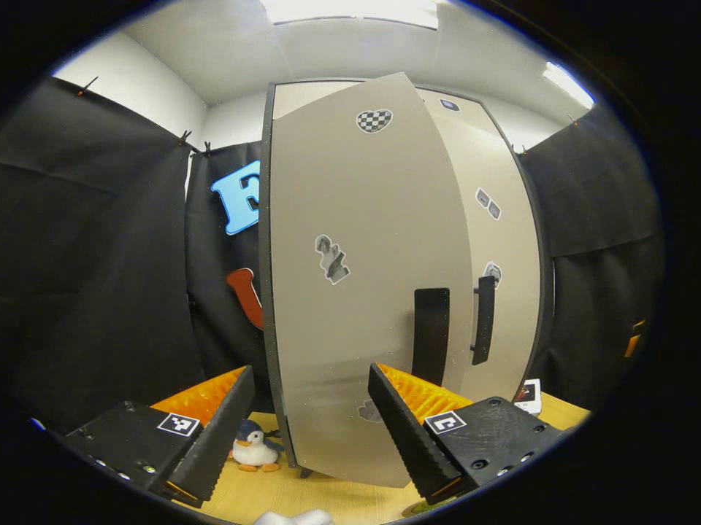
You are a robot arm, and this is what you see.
Measured from the camera, the spot at (161, 299) is 624 mm away.
The distance between the lens and the spot at (207, 432) is 53 mm.
The z-distance from the camera to the spot at (236, 240) is 900 mm.
